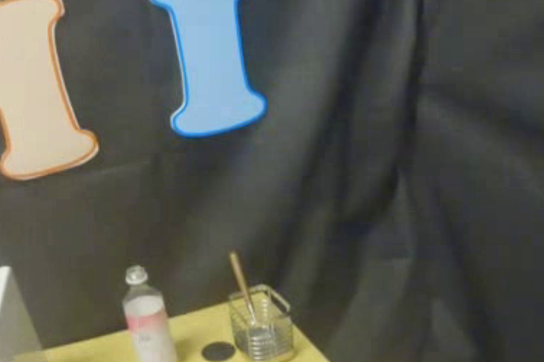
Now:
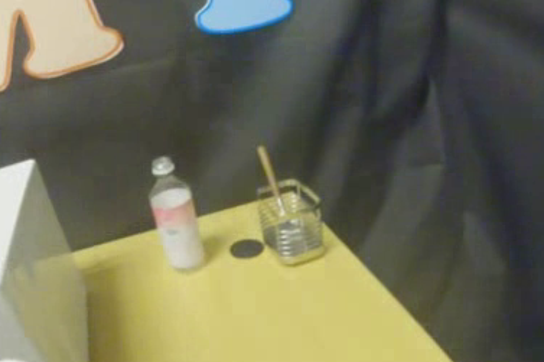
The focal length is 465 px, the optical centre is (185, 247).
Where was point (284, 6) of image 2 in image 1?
[258, 106]
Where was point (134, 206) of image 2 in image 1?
[107, 312]
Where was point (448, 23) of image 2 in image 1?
[418, 114]
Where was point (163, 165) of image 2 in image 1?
[137, 274]
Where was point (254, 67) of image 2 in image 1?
[228, 167]
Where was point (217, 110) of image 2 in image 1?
[189, 211]
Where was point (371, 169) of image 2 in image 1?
[340, 263]
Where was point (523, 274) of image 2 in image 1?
[491, 356]
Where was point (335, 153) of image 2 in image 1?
[305, 255]
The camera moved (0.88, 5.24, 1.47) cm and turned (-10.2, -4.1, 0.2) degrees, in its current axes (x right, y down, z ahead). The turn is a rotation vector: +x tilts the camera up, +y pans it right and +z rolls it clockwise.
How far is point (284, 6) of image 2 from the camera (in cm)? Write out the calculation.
In image 1: (258, 106)
Lens distortion: too large to triangulate
Depth ≈ 63.8 cm
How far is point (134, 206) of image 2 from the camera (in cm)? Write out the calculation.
In image 1: (107, 312)
Lens distortion: too large to triangulate
Depth ≈ 81.2 cm
